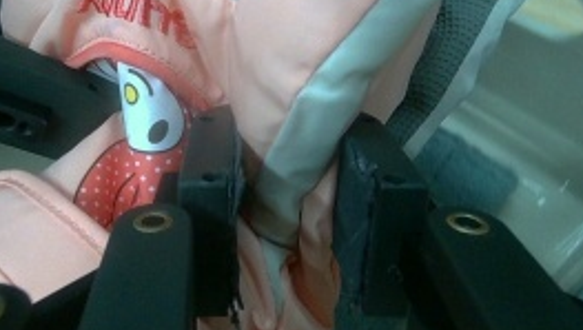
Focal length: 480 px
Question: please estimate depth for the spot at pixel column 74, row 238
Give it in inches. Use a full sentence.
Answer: Relative to the camera, the spot at pixel column 74, row 238 sits at a depth of 3.4in.

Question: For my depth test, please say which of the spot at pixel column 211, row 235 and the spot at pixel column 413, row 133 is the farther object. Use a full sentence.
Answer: In terms of distance to the camera, between the spot at pixel column 211, row 235 and the spot at pixel column 413, row 133 the larger belongs to the spot at pixel column 413, row 133.

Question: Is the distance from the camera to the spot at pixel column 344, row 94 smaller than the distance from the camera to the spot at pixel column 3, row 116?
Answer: yes

